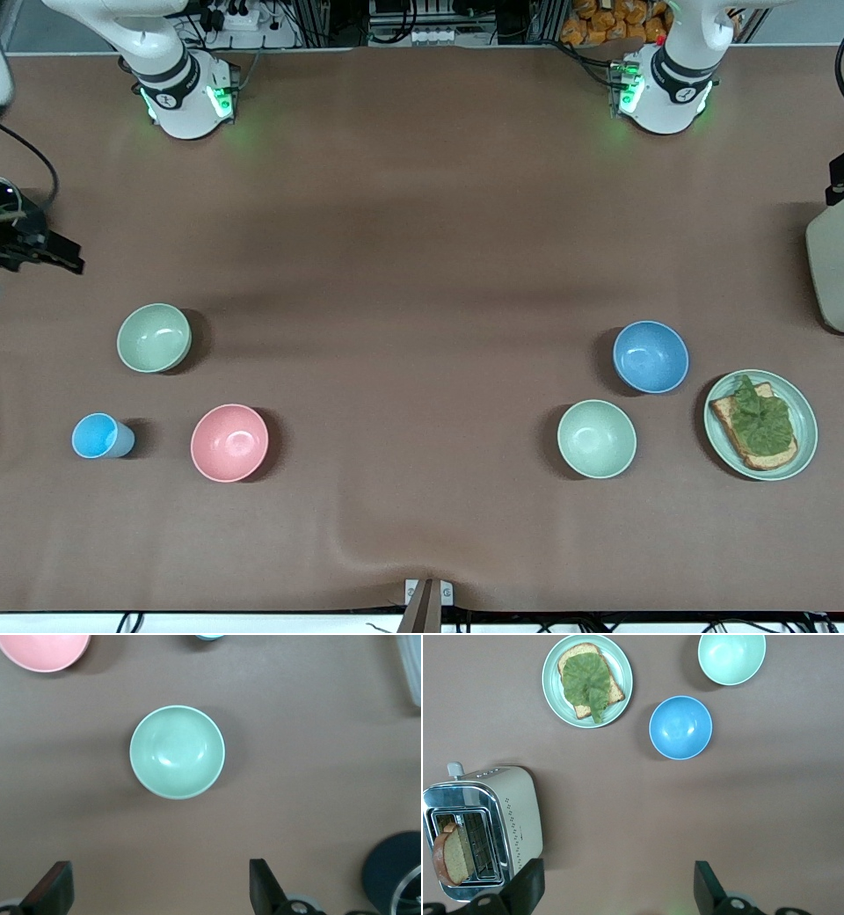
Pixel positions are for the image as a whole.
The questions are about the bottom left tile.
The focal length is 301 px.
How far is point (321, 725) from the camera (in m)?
0.46
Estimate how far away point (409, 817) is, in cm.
48.4
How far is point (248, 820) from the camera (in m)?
0.49
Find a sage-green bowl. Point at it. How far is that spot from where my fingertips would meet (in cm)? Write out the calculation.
Where the fingertips would meet: at (162, 863), depth ~ 16.4 cm
Sage-green bowl: at (178, 752), depth ~ 46.9 cm
Ahead = object depth - fingertip depth = 46.9 - 16.4 = 30.5 cm
Right of the fingertips ~ 0.5 cm
Down from the fingertips ~ -6.2 cm
Distance = sqrt(ahead**2 + right**2 + down**2) = sqrt(30.5**2 + 0.5**2 + (-6.2)**2) = 31.1 cm
